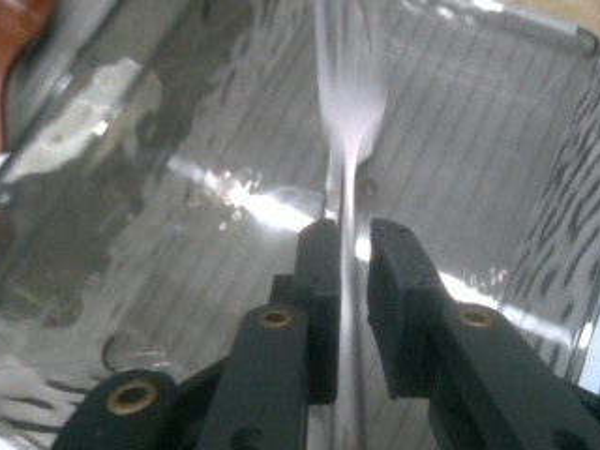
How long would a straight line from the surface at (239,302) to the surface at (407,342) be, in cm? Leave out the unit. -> 12.6
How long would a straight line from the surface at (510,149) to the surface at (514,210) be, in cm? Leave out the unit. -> 3.2
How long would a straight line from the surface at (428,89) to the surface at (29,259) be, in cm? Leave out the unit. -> 18.8
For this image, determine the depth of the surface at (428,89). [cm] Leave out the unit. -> 20.8
